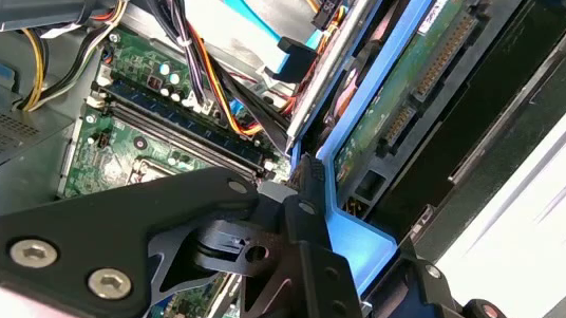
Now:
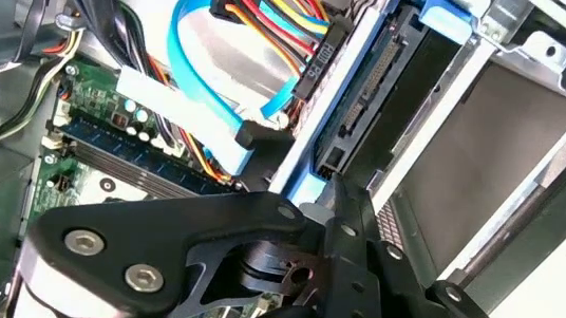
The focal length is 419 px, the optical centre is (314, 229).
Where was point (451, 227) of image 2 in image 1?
hidden
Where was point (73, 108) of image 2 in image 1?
[113, 72]
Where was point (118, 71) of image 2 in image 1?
[153, 40]
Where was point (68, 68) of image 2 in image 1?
[111, 35]
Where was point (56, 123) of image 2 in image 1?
[100, 83]
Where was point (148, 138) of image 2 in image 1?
[179, 99]
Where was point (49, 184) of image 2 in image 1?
[89, 141]
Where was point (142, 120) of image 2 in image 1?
[174, 83]
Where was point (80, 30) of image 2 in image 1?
[126, 1]
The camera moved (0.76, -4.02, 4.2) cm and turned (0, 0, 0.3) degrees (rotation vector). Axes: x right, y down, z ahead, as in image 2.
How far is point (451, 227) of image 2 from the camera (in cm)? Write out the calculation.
Same point in image 1: hidden, so can't triangulate
Depth ≈ 23.3 cm
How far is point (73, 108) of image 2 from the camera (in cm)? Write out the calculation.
Same point in image 1: (113, 72)
Lens distortion: small
Corrected for the turn = (113, 72) rotated by (0, 0, -0.3) degrees = (112, 73)
Parallax in x = 112 − 73 = 39 px
Pixels from centre = 112 − 314 = -202 px
Depth = (focal length × move right − pixels from centre × move ahead) ÷ parallax = (419 × 0.76 − (-202) × 4.2) ÷ 39 = (318.44 − (-848.4)) ÷ 39 = 1166.84 ÷ 39 = 29.9 cm
